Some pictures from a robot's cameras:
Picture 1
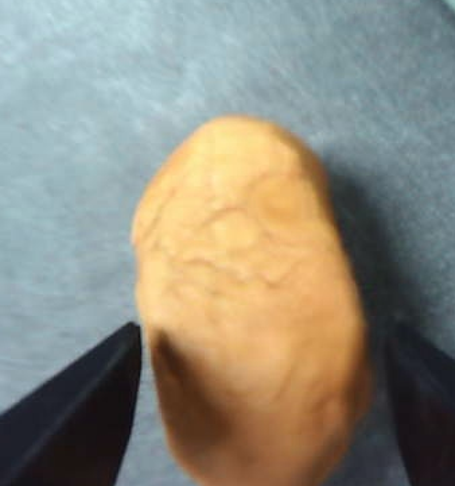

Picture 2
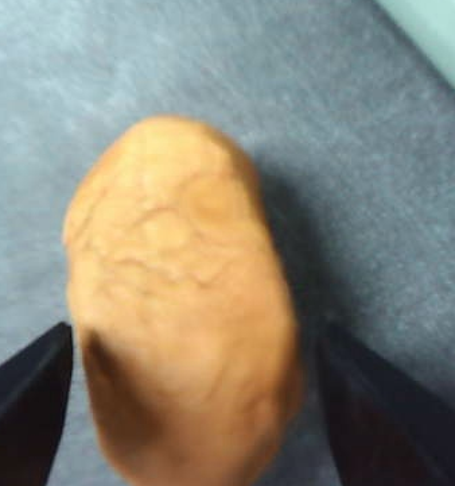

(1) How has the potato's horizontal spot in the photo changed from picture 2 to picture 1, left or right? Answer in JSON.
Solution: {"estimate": "right"}
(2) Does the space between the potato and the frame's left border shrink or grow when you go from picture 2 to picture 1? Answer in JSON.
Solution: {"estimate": "grow"}
